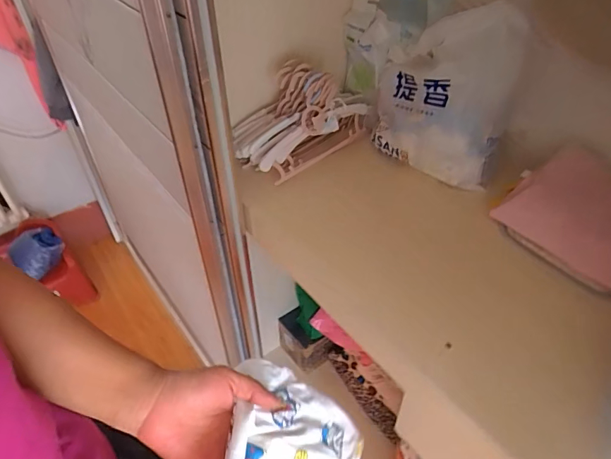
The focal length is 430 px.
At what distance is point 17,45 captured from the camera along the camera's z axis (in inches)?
53.46

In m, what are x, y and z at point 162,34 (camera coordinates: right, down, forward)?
(-0.190, -0.260, 0.569)

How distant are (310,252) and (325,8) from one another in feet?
2.272

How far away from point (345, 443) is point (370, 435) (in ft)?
2.494

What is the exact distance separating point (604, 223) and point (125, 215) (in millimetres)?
1649

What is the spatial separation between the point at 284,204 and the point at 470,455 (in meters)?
0.483

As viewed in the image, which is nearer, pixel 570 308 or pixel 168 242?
pixel 570 308

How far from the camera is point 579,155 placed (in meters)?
0.642

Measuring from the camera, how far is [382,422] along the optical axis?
1.160 m

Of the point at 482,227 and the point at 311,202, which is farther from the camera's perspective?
the point at 311,202

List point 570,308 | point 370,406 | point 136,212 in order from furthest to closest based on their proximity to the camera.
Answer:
1. point 136,212
2. point 370,406
3. point 570,308

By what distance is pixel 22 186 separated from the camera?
1.666m

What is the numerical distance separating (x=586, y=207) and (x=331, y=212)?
395mm

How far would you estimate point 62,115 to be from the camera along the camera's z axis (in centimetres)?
142.1

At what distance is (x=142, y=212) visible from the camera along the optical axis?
1746 mm

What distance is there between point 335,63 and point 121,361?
0.740 m

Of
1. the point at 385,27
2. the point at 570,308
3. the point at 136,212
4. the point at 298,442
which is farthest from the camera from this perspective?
the point at 136,212

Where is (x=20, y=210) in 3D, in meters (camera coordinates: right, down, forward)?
(-1.078, -0.073, 1.614)

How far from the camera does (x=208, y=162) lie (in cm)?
70.8

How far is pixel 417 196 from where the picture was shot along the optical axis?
76.8 centimetres

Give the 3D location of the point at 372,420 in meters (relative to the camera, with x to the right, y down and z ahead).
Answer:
(0.183, 0.524, 1.173)

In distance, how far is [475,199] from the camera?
0.731 meters

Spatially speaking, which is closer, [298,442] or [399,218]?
[298,442]
